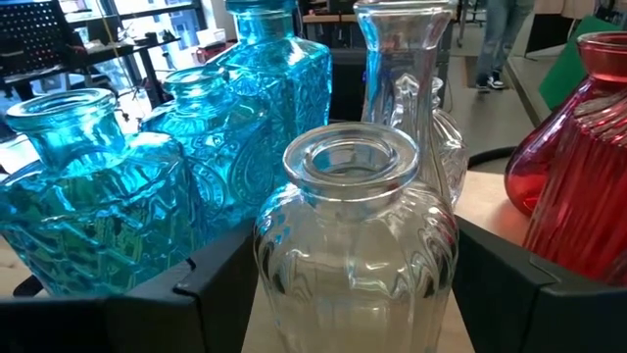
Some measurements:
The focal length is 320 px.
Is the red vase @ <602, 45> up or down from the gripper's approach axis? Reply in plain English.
In the gripper frame, pointing straight at the red vase @ <602, 45> requires the gripper to move up.

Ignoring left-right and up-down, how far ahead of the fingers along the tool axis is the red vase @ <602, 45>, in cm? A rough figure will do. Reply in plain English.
The red vase @ <602, 45> lies ahead of the gripper tips, along the gripper axis, by 6 cm.

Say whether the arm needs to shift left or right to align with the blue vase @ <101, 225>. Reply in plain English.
For alignment with the blue vase @ <101, 225>, the direction of travel is left.

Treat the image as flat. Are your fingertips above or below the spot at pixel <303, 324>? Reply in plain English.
In the image, the fingertips are above the spot at pixel <303, 324>.

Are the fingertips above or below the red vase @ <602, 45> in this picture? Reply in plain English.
The fingertips appear below the red vase @ <602, 45> in the picture.

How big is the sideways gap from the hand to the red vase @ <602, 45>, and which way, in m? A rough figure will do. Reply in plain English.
Laterally, the red vase @ <602, 45> lies away from the gripper tips by 0.12 m to the right.

